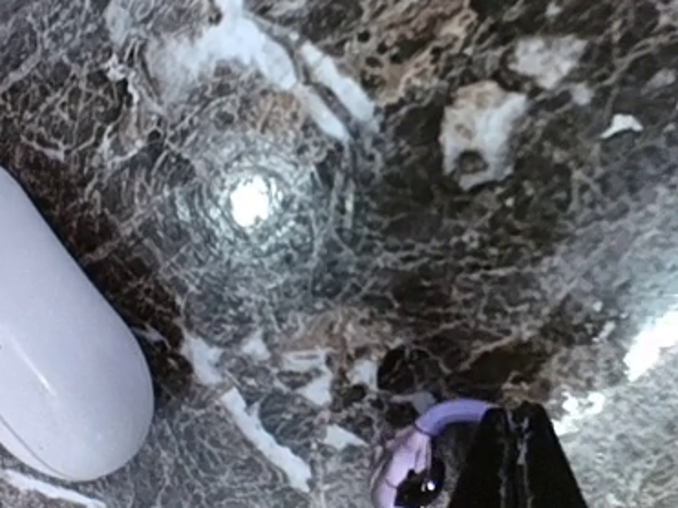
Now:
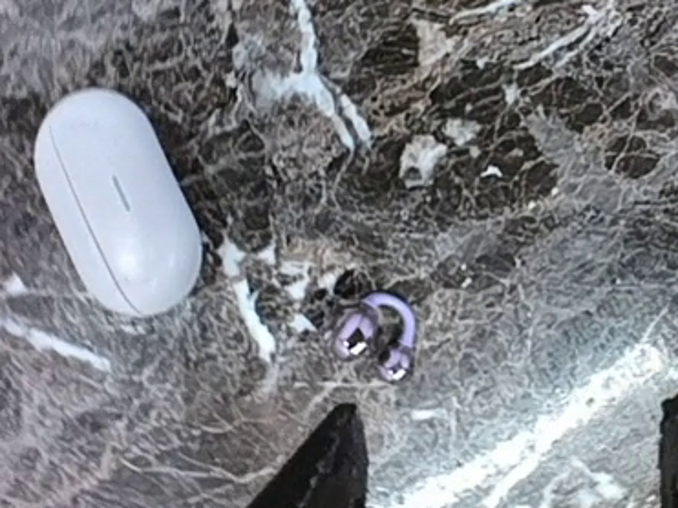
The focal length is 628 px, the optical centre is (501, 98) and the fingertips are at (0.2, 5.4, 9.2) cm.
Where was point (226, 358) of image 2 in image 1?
[247, 492]
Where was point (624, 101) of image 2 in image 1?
out of view
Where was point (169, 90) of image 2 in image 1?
[36, 112]
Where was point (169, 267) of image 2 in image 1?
[97, 413]
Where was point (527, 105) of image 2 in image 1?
out of view
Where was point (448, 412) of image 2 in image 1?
out of view
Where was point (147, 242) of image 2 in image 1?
[46, 385]
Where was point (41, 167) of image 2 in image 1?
out of view
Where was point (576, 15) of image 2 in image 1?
out of view
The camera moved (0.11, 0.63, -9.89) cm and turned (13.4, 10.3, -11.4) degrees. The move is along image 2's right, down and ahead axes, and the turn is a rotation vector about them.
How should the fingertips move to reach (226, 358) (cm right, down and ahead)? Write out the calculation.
Same point in image 1: (247, 492)
Lens distortion: too large to triangulate
Depth ~ 16.9 cm
Right of the camera ~ -8.4 cm
Down from the camera ~ 8.0 cm
From the fingertips = (right, down, depth) - fingertips = (-8.4, 8.0, 16.9) - (0.2, 5.4, 9.2) = (-8.6, 2.6, 7.7) cm
Between the fingers? no
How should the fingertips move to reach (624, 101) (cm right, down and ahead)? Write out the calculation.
Same point in image 1: out of view, so can't triangulate
Depth ~ 20.8 cm
Right of the camera = (x - centre x) * depth / focal length = (624 - 501) * 20.8 / 628 = 4.1 cm
Down from the camera = (y - centre y) * depth / focal length = (101 - 98) * 20.8 / 628 = 0.1 cm
From the fingertips = (right, down, depth) - fingertips = (4.1, 0.1, 20.8) - (0.2, 5.4, 9.2) = (3.9, -5.3, 11.6) cm
Between the fingers? no
